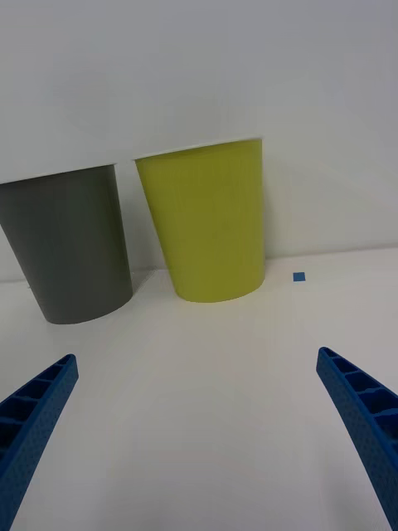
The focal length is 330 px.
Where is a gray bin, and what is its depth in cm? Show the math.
Position in the image: (70, 242)
Opposite edges: (15, 256), (123, 239)
Apparent span = sqrt((123 - 15)^2 + (256 - 239)^2) = 109 px
Physical span: about 16.5 cm
Depth = focal length * physical span / apparent span = 330 * 16.5 / 109 = 50.0 cm
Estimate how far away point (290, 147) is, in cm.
57.2
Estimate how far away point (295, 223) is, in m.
0.626
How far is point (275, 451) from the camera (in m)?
0.244
